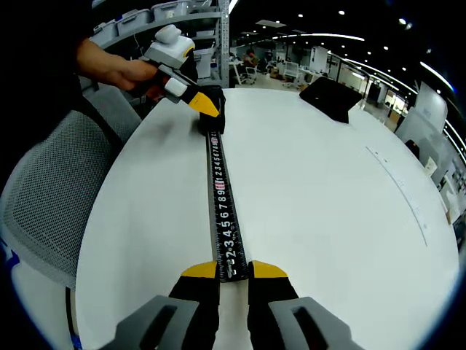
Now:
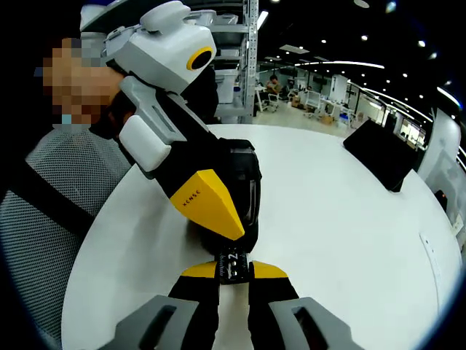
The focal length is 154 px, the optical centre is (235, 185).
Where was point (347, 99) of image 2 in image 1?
[328, 69]
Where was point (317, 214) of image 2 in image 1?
[266, 122]
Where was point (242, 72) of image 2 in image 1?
[217, 49]
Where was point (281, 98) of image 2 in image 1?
[259, 71]
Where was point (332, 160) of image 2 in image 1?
[286, 103]
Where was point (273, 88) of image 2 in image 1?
[250, 61]
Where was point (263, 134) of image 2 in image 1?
[234, 92]
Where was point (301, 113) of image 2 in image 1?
[280, 83]
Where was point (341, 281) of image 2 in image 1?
[282, 147]
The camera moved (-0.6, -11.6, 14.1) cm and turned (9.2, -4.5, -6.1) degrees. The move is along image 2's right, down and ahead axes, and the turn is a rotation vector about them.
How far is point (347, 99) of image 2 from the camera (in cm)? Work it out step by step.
Match in image 1: (328, 69)
Lens distortion: too large to triangulate
Depth ~ 359.2 cm
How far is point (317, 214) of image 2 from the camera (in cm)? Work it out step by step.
Match in image 1: (266, 122)
Lens distortion: too large to triangulate
Depth ~ 18.4 cm
